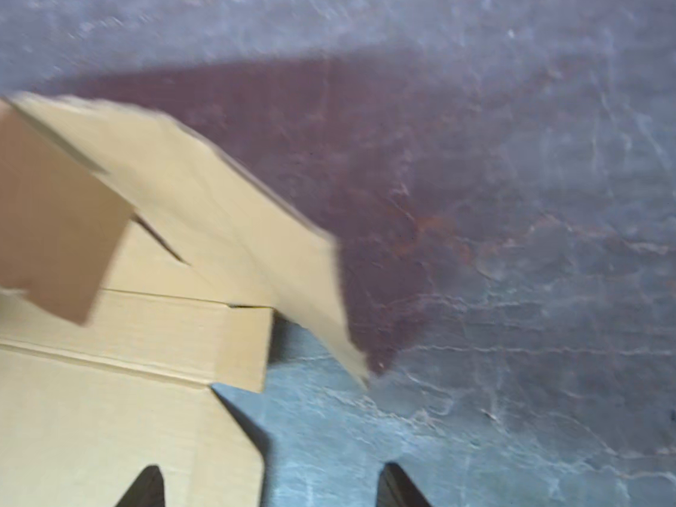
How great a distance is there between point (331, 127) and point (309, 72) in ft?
0.124

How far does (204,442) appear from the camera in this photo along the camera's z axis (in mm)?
187

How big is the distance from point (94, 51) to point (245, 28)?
0.118m

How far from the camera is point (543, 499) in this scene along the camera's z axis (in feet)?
0.561

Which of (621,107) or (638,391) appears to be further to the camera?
(621,107)

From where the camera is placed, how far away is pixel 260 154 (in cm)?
22.7

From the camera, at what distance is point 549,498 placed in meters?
0.171

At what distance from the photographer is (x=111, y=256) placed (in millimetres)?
105

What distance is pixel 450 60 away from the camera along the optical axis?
22.6 centimetres

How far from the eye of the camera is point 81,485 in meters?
0.188

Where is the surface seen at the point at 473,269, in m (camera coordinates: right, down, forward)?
(0.058, 0.007, 0.197)

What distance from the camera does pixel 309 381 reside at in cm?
19.2

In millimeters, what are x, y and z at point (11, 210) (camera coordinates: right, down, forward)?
(-75, -9, 80)

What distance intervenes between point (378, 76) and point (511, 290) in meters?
0.124

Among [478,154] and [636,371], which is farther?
[478,154]

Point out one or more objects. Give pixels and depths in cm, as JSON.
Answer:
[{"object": "paper box", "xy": [45, 471], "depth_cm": 19.2}, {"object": "table", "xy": [566, 346], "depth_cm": 18.5}]

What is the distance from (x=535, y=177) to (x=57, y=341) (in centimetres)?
26.4

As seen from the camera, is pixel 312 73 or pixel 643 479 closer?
pixel 643 479
